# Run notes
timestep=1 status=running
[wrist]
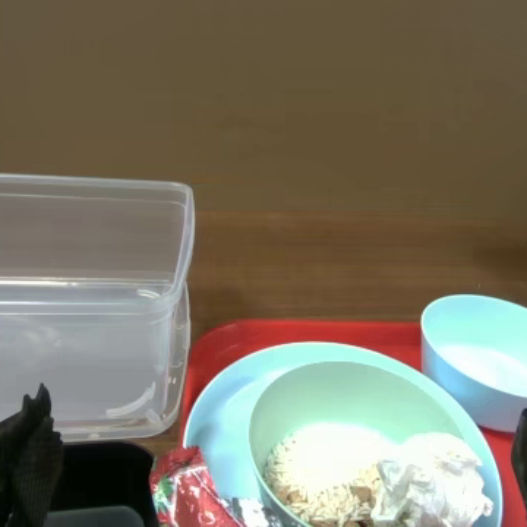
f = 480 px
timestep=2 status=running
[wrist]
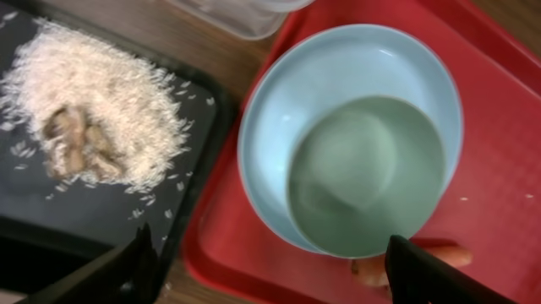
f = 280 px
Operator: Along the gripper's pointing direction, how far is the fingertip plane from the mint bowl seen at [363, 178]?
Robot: 13.4 cm.
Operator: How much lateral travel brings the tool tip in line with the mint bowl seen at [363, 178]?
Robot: Right 8.1 cm.
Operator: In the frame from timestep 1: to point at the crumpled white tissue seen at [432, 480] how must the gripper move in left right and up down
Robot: Right 6.5 cm, then down 10.5 cm.
